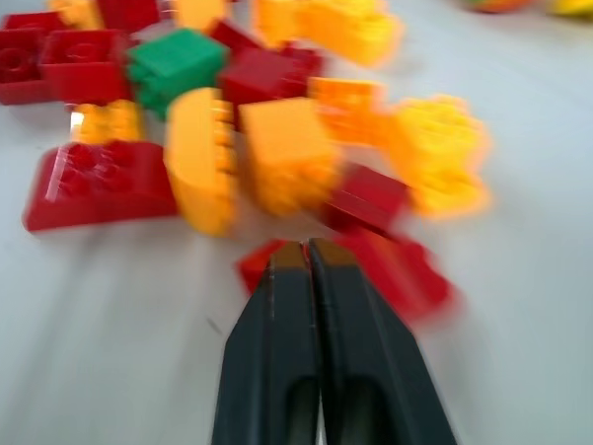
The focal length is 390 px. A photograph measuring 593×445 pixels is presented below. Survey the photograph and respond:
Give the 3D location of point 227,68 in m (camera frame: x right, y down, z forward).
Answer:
(-0.032, -0.071, 0.179)

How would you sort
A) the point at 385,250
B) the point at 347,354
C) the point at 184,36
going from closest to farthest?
1. the point at 347,354
2. the point at 385,250
3. the point at 184,36

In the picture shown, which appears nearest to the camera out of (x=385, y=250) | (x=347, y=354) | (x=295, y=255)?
(x=347, y=354)

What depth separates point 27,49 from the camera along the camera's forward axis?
18.9 cm

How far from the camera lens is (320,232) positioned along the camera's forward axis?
159 mm

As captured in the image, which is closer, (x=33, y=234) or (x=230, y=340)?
(x=230, y=340)

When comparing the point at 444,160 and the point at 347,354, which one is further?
the point at 444,160

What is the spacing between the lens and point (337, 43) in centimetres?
23.8

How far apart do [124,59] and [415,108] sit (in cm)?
14.0

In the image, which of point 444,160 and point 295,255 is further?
point 444,160

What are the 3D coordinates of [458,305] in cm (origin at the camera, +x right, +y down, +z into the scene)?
(6.0, 3.1, 14.4)

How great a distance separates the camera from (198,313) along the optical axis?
0.451 ft

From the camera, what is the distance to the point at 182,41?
0.193 metres

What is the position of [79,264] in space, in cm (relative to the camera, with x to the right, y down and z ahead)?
(-8.4, 1.6, 14.7)

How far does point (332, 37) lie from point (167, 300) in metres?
0.185

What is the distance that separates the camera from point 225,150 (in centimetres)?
14.7

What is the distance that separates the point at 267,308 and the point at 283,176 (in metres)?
0.086

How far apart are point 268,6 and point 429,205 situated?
156mm

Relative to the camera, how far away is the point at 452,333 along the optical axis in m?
0.137

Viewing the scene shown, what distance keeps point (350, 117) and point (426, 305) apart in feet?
0.322

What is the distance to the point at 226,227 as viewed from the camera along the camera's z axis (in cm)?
15.5

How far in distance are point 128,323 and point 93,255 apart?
0.035 m

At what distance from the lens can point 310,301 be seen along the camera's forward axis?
2.70 inches
